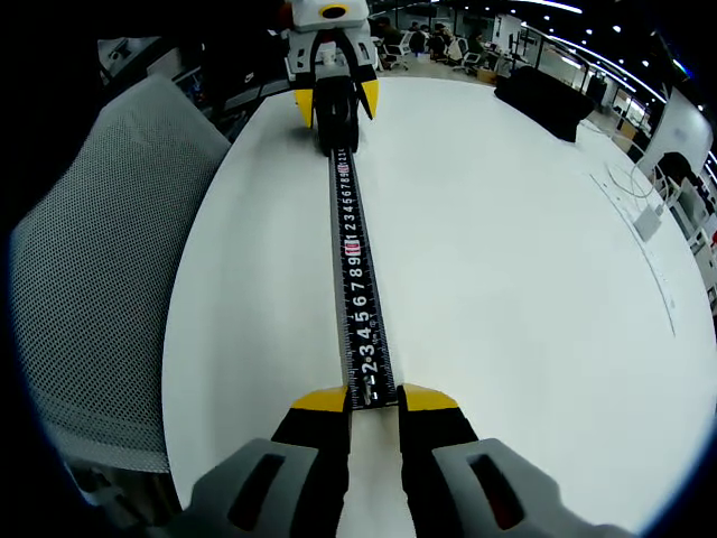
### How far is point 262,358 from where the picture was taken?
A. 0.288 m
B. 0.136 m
B

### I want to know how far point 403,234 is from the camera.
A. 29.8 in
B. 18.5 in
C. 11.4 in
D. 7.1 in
D

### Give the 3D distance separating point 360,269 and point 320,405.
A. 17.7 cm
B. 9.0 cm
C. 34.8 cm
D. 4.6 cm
B

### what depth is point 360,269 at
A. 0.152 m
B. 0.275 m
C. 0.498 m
A

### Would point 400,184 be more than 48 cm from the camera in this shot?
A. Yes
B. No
B

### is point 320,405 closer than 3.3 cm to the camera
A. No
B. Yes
A

